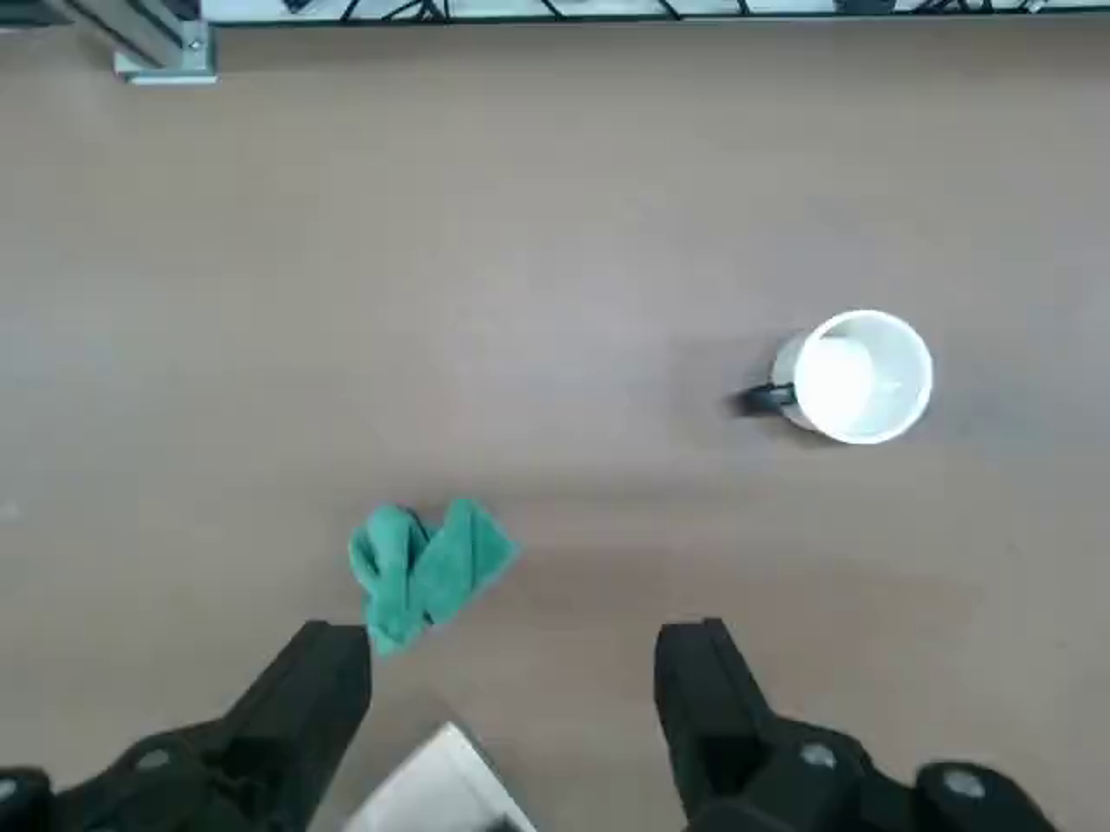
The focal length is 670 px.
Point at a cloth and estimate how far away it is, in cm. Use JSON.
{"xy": [425, 565], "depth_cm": 54.3}
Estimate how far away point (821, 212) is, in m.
0.55
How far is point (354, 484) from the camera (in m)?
0.58
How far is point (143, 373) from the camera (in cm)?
58.2
